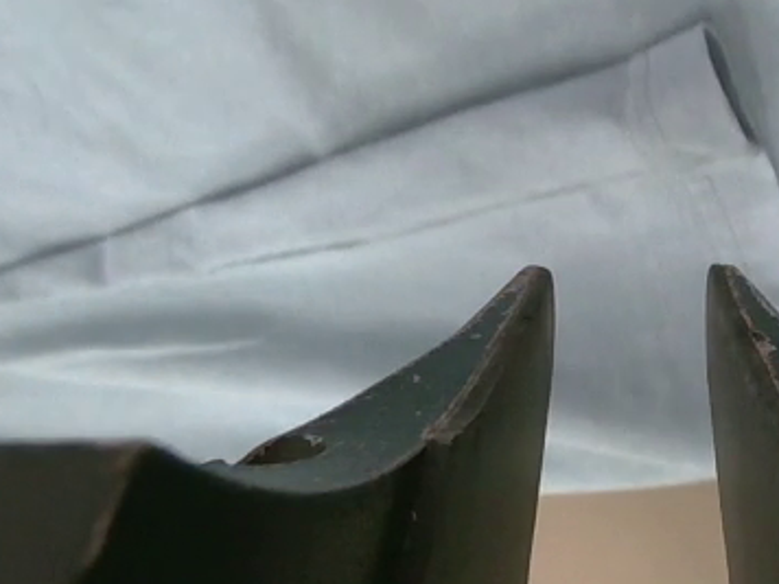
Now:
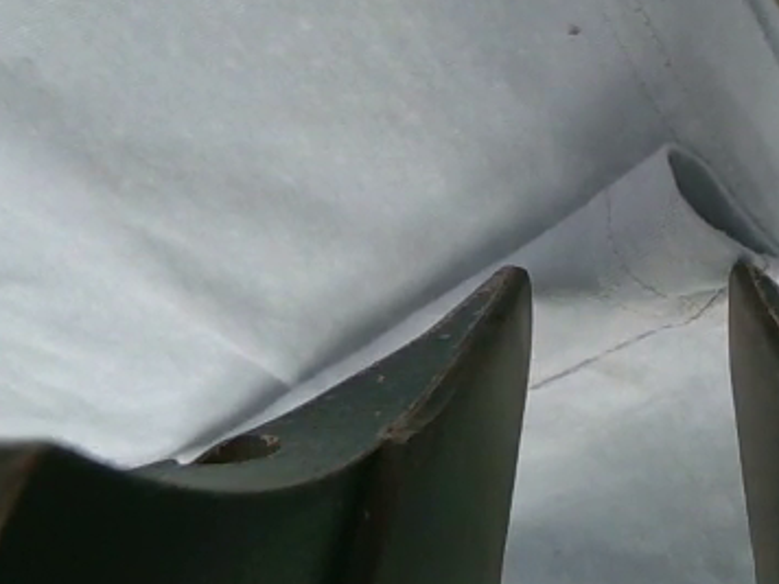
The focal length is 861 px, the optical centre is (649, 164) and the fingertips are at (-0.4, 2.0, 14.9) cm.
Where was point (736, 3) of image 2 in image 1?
out of view
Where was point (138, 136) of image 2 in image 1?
out of view
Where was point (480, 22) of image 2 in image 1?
out of view
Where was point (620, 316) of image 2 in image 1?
[626, 149]
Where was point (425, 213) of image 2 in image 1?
[494, 30]
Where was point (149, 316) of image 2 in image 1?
[225, 65]
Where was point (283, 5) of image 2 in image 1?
out of view
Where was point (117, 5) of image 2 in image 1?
out of view
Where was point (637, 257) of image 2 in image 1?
[661, 103]
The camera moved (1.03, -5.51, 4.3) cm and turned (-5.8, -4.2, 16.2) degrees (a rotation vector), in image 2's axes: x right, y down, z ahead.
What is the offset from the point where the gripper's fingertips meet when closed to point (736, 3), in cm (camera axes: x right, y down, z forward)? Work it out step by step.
Same point in image 1: out of view, so can't triangulate
Estimated depth ~ 13.9 cm
Right of the camera = (x - centre x) * depth / focal length = (736 - 649) * 13.9 / 861 = 1.4 cm
Down from the camera = (y - centre y) * depth / focal length = (3 - 164) * 13.9 / 861 = -2.6 cm
Offset = (right, down, depth) - fingertips = (1.4, -2.6, 13.9) - (-0.4, 2.0, 14.9) = (1.8, -4.6, -1.0) cm
Between the fingers? no
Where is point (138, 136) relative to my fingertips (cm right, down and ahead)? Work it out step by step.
Same point in image 1: out of view, so can't triangulate
Estimated depth ~ 17.0 cm
Right of the camera = (x - centre x) * depth / focal length = (138 - 649) * 17.0 / 861 = -10.1 cm
Down from the camera = (y - centre y) * depth / focal length = (136 - 164) * 17.0 / 861 = -0.6 cm
Offset = (right, down, depth) - fingertips = (-10.1, -0.6, 17.0) - (-0.4, 2.0, 14.9) = (-9.7, -2.6, 2.1) cm
Between the fingers? no
